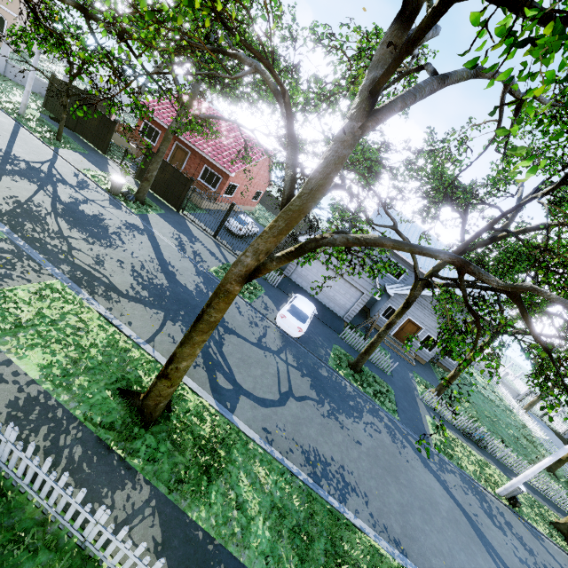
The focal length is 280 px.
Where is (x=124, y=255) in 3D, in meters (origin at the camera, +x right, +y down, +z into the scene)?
(-7.00, -1.27, 12.48)

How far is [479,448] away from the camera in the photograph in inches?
701

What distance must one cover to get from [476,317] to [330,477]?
7.25 meters

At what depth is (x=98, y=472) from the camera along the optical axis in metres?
5.73

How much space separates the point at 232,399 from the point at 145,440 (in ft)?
10.3

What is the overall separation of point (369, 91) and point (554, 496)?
85.4 ft

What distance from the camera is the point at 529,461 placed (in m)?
20.7

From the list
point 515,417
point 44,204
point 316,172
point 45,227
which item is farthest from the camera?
point 515,417

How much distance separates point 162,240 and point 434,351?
75.2 feet

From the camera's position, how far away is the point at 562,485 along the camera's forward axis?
68.7 ft

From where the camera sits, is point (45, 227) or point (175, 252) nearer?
point (45, 227)

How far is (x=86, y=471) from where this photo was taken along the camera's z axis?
18.5ft

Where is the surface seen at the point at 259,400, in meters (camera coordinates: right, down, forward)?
(-0.87, 4.18, 10.16)

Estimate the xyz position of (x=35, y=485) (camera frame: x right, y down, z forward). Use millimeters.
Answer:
(-4174, 3385, 4762)

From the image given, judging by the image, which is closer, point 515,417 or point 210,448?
point 210,448

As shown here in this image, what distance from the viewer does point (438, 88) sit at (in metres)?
5.07

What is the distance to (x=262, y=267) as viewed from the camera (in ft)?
18.4

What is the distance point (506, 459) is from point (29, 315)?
26396mm

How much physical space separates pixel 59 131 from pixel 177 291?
14575 mm

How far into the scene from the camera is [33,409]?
5941 millimetres

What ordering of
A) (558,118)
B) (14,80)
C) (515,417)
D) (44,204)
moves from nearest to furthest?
(558,118) < (44,204) < (14,80) < (515,417)

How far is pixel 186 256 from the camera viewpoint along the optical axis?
15945mm
